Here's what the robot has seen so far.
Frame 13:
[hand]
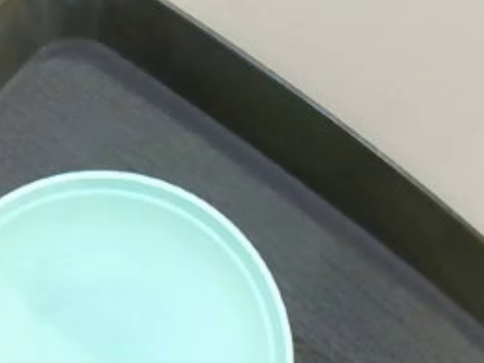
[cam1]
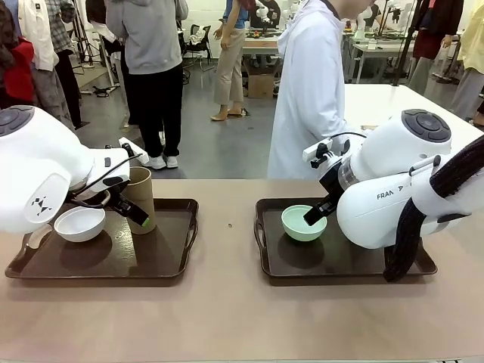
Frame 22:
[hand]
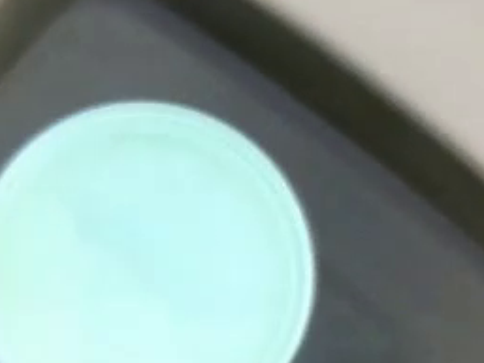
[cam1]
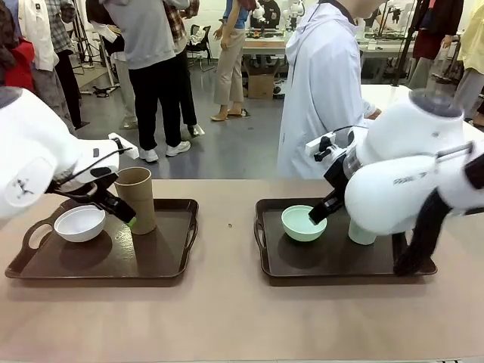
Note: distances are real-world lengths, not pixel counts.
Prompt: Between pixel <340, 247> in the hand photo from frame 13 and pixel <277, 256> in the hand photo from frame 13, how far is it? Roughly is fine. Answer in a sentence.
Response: Pixel <277, 256> in the hand photo from frame 13 and pixel <340, 247> in the hand photo from frame 13 sit about 3 centimeters from each other.

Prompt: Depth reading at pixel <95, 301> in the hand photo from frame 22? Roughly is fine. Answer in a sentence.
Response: Relative to the camera, pixel <95, 301> in the hand photo from frame 22 sits at a depth of 23 centimeters.

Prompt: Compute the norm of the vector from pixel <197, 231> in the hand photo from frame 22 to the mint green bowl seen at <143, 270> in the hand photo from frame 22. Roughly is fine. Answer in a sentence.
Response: The distance of pixel <197, 231> in the hand photo from frame 22 from the mint green bowl seen at <143, 270> in the hand photo from frame 22 is about 2 centimeters.

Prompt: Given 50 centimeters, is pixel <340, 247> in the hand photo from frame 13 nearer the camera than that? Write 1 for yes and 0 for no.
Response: 1

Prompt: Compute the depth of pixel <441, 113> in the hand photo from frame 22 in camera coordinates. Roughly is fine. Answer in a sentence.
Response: Relative to the camera, pixel <441, 113> in the hand photo from frame 22 sits at a depth of 32 centimeters.

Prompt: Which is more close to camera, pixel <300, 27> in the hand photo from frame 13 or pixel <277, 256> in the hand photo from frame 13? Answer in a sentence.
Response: In the comparison between pixel <300, 27> in the hand photo from frame 13 and pixel <277, 256> in the hand photo from frame 13, the closer to the camera is pixel <277, 256> in the hand photo from frame 13.

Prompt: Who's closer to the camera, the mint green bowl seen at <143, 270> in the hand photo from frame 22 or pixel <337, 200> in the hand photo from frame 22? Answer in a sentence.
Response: Weighing the mint green bowl seen at <143, 270> in the hand photo from frame 22 against pixel <337, 200> in the hand photo from frame 22 for camera distance, the nearer is the mint green bowl seen at <143, 270> in the hand photo from frame 22.

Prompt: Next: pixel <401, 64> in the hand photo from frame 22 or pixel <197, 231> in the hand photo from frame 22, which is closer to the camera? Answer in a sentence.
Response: Of pixel <401, 64> in the hand photo from frame 22 and pixel <197, 231> in the hand photo from frame 22, the one in front from the camera's view is pixel <197, 231> in the hand photo from frame 22.

